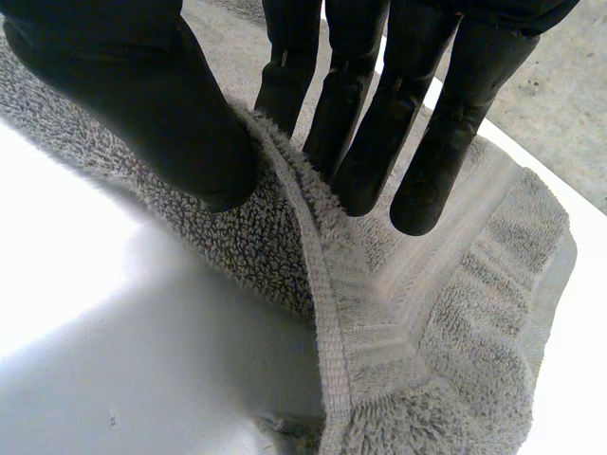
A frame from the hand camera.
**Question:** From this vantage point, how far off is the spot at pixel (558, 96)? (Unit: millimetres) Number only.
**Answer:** 536

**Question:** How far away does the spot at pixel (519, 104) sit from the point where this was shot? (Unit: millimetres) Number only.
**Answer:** 568

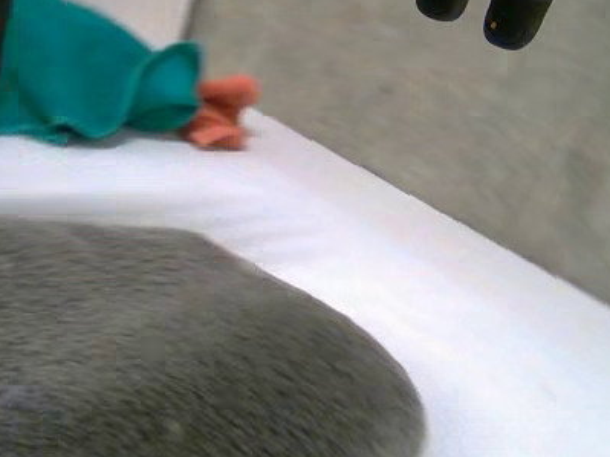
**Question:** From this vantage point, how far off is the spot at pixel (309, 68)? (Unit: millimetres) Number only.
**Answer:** 790

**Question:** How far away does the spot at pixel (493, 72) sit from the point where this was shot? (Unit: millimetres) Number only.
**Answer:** 653

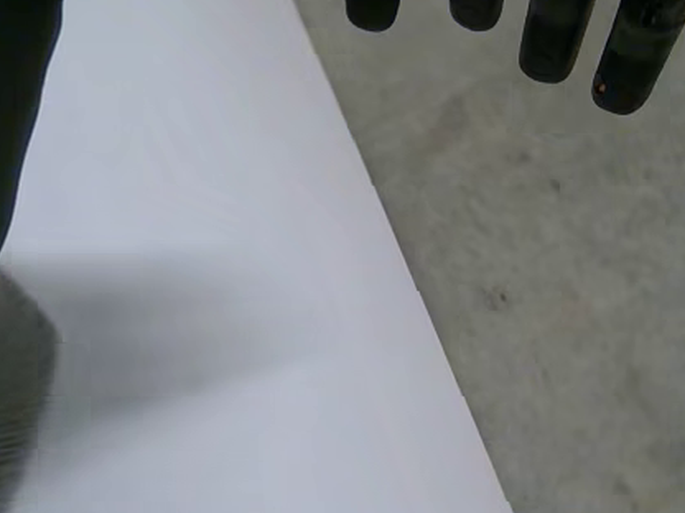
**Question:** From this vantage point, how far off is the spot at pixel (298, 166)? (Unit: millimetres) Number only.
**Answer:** 563

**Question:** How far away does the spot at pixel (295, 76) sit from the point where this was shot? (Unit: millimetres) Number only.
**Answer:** 642

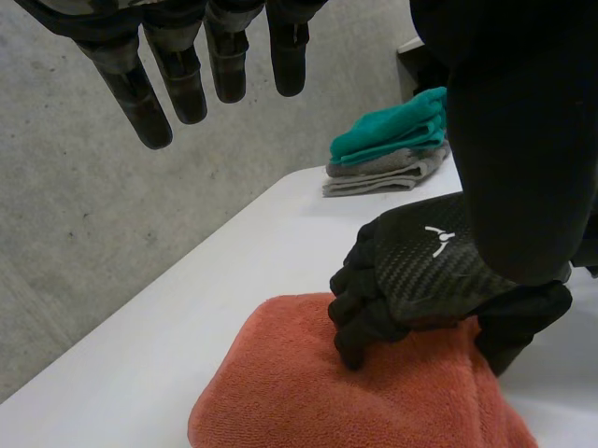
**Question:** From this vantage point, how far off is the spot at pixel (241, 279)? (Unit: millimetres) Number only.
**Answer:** 552

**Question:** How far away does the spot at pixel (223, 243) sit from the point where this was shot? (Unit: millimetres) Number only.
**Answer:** 729

